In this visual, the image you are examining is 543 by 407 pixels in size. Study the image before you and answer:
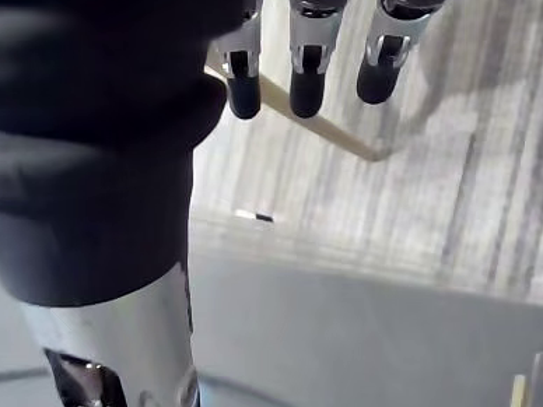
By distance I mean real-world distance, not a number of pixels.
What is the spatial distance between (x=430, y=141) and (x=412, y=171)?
4.3cm

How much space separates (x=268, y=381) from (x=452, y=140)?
0.43m

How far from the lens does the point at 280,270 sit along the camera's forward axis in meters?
0.20

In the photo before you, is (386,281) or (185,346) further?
(386,281)

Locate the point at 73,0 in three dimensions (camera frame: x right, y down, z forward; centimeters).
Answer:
(-1.8, -1.8, 3.8)

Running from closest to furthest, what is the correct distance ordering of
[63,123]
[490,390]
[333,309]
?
[63,123], [333,309], [490,390]

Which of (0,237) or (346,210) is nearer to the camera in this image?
(0,237)

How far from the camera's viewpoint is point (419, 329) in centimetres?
24.2

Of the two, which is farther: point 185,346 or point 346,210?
point 346,210

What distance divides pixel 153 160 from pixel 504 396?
32.1 cm

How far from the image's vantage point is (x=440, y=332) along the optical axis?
9.84 inches

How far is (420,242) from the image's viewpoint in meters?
0.53

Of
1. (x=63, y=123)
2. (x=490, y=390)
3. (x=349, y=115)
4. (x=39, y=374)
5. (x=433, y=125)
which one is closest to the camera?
(x=63, y=123)

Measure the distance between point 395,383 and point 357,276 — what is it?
7.0 centimetres

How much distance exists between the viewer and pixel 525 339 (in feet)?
0.96

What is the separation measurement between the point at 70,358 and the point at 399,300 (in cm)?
20.4

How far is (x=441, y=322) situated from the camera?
250mm

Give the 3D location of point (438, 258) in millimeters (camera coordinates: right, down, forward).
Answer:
(198, 65, 505)

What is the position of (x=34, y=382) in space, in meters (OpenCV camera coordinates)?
(-0.085, 0.064, 0.148)

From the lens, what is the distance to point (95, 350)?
0.184 feet

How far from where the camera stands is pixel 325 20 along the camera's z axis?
0.436ft

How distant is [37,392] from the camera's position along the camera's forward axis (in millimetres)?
149
